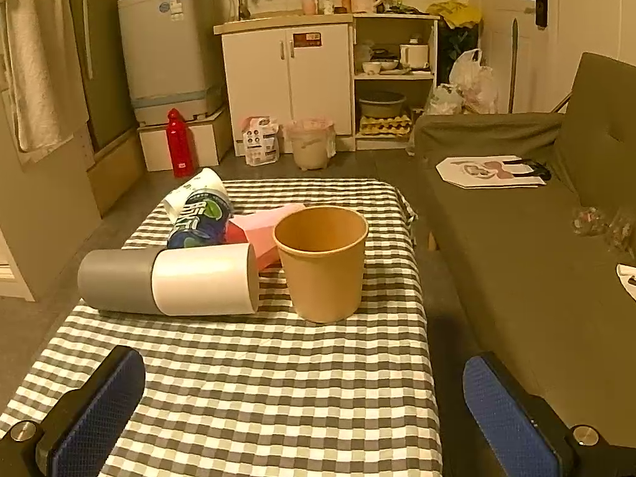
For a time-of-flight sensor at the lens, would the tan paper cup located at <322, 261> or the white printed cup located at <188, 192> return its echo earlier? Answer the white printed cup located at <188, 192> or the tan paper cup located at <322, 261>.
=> the tan paper cup
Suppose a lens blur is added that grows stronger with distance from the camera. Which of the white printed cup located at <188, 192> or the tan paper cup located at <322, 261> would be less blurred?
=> the tan paper cup
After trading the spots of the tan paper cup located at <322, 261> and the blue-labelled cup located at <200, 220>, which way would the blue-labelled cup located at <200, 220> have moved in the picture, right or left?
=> right
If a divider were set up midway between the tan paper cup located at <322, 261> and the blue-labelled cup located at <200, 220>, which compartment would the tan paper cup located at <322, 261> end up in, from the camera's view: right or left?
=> right
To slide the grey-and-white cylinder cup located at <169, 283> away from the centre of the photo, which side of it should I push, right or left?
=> right
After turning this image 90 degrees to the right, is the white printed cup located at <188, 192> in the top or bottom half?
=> top
